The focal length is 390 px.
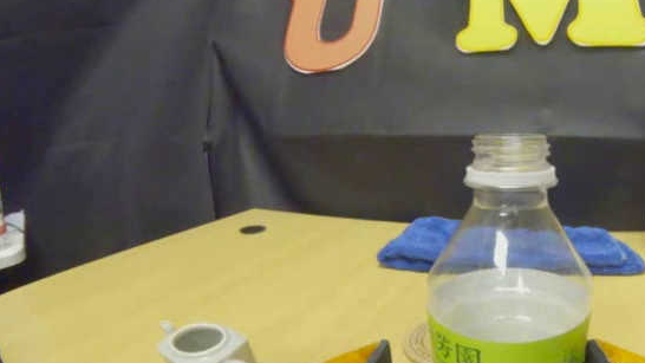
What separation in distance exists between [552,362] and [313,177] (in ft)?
2.708

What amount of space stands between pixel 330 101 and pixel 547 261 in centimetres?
79.2

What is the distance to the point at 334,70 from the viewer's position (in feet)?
2.793

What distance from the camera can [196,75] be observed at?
115.6 cm

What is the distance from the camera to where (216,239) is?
78.9 centimetres

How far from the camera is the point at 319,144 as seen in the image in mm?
886

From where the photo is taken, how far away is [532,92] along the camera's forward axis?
555mm

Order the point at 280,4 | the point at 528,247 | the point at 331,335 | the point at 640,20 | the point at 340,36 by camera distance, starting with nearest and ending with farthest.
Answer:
the point at 528,247
the point at 331,335
the point at 640,20
the point at 340,36
the point at 280,4

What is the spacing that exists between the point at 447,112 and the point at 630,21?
1.263 ft

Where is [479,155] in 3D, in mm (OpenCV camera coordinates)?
(57, -11, 129)

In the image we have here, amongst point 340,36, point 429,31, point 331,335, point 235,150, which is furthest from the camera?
point 235,150

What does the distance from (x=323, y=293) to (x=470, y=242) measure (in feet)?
1.171

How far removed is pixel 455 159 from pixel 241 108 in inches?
26.83

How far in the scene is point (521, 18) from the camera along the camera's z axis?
55.2 centimetres

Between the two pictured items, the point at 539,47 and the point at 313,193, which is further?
the point at 313,193

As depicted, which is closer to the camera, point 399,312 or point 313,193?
point 399,312

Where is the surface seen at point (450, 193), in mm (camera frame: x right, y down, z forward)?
(240, 26, 683)

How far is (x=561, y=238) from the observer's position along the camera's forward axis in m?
0.114

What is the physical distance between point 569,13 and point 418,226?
1.629 feet

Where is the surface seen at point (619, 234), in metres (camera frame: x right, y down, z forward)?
(0.484, 0.108, 0.483)

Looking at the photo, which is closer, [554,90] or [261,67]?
[554,90]

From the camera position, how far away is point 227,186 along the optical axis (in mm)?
1160

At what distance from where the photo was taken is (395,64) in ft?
2.434
